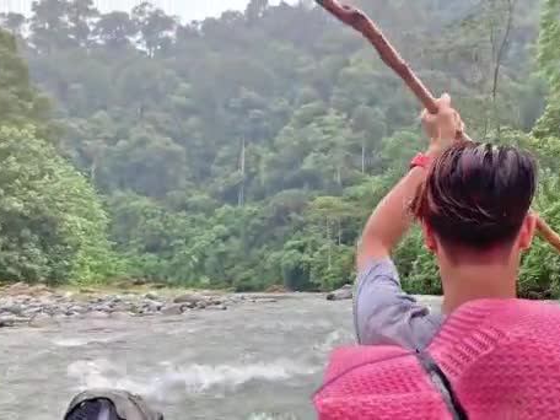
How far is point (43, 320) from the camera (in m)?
7.562
